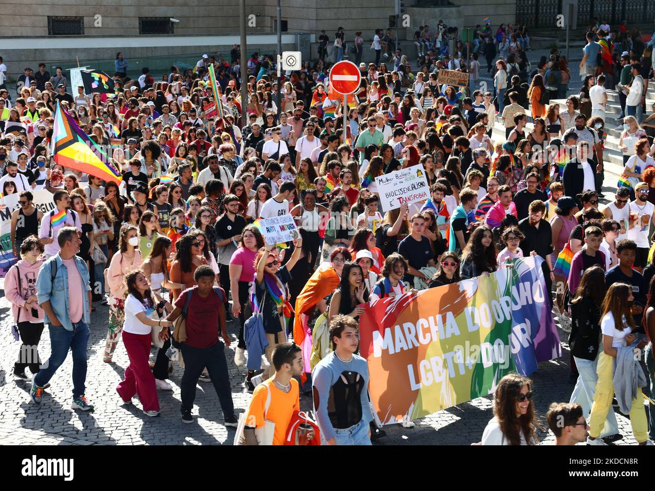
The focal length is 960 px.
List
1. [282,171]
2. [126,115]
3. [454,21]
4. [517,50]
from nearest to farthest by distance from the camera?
[282,171] < [126,115] < [517,50] < [454,21]

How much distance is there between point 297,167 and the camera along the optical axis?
52.4ft

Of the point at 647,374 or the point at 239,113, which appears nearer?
the point at 647,374

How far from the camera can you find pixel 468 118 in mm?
18556

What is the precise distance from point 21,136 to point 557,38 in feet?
96.1

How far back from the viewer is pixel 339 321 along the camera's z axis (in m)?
6.43

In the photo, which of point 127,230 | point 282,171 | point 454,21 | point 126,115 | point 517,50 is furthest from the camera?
point 454,21

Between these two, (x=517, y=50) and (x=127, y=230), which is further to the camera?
(x=517, y=50)

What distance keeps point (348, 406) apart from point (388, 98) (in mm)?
13418

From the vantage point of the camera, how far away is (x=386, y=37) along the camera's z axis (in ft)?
129

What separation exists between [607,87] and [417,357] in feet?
59.2

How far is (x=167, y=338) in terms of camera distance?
28.3 feet

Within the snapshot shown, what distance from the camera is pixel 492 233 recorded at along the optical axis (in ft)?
30.5

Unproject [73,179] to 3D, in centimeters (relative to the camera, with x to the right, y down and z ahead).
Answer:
(-325, -84, 1232)

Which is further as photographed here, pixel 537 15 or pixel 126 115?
pixel 537 15

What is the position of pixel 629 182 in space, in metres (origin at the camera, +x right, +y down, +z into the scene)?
(4.07, -0.85, 12.96)

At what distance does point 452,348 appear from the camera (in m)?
8.24

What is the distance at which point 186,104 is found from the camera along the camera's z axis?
20476mm

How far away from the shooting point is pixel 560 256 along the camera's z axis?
10275 mm

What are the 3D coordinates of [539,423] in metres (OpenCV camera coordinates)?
(1.45, 1.22, 6.59)

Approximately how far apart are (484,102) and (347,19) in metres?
25.3

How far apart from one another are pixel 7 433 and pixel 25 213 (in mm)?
5212

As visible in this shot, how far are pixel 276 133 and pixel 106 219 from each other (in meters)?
4.27
